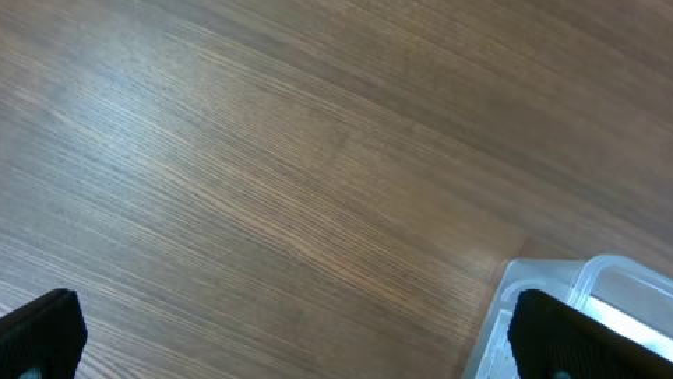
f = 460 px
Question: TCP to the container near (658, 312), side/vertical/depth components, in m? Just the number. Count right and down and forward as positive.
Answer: [0.290, 0.205, 0.199]

